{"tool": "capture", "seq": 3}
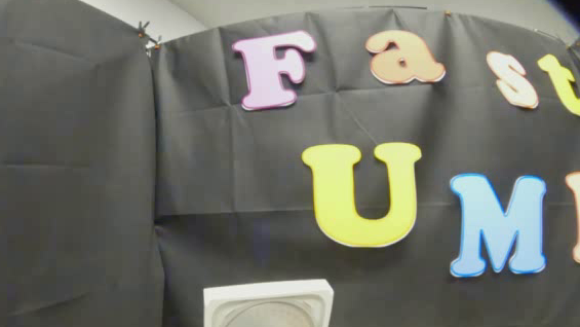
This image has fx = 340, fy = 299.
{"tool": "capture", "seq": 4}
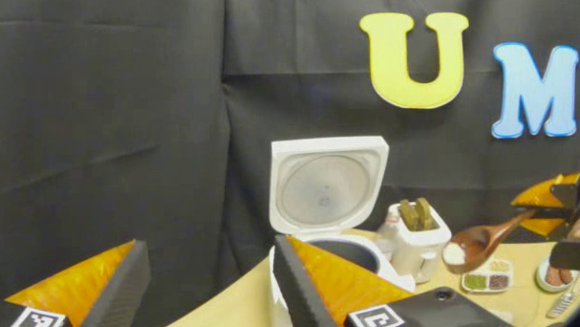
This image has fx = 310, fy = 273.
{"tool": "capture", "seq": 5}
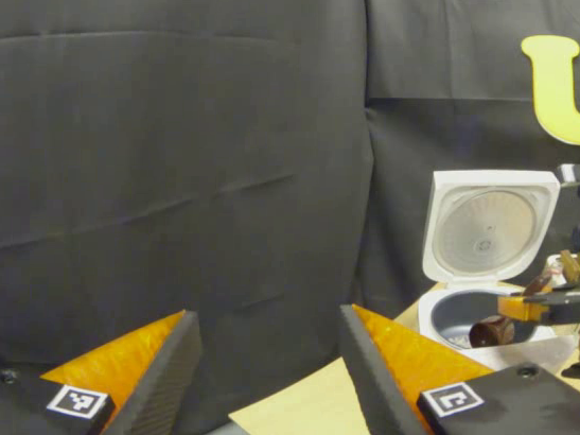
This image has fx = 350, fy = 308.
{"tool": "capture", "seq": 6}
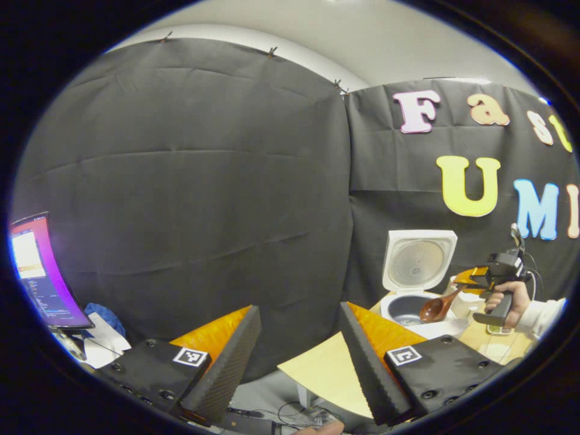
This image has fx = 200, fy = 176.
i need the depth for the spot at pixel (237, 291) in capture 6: 28.3 inches, roughly.
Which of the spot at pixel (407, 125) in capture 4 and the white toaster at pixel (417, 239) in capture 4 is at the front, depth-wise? It looks like the white toaster at pixel (417, 239) in capture 4 is nearer.
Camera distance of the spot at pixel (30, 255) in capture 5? 20.6 inches from the camera.
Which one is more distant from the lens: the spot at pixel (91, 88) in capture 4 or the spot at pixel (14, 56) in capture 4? The spot at pixel (91, 88) in capture 4 is farther.
